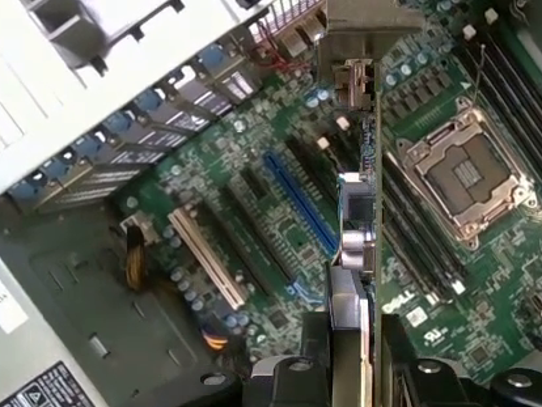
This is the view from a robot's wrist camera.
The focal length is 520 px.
How far is point (326,59) from where the picture was taken? A rough figure will do. Answer: 0.16 metres
Please tell me the depth of the gpu seen at (356,230) as seen from the camera. A rough figure will do. Answer: 0.17 metres
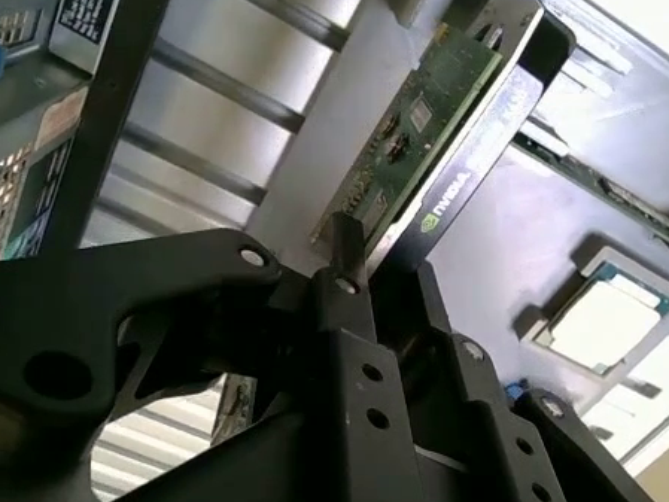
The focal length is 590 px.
How far is the gpu seen at (435,122) from where the picture was taken? A rough figure will do. Answer: 0.14 metres
Please tell me the depth of point (467,292) as seen from the camera. A rough figure will do. Answer: 0.29 metres
